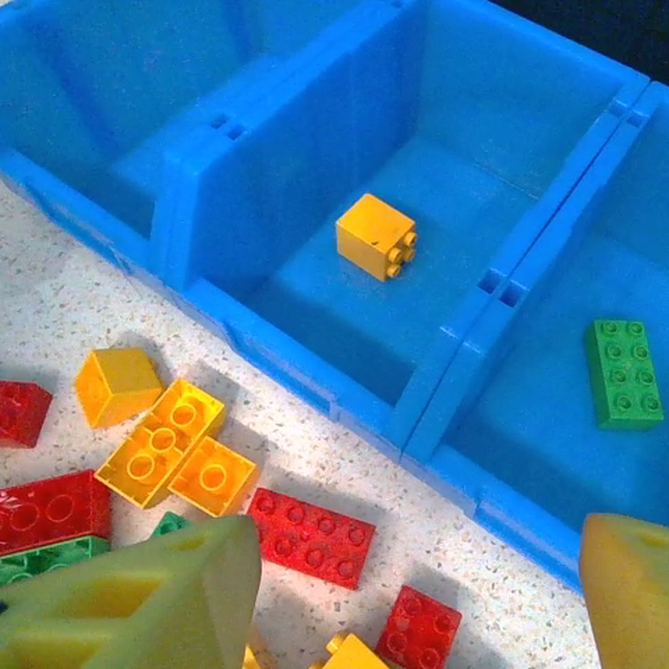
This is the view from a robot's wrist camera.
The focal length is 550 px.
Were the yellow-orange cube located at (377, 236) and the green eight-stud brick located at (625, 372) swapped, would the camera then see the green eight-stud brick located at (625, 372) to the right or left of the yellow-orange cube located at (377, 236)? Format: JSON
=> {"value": "left"}
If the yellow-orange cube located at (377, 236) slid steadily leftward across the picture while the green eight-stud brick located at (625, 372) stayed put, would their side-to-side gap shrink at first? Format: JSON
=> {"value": "no"}
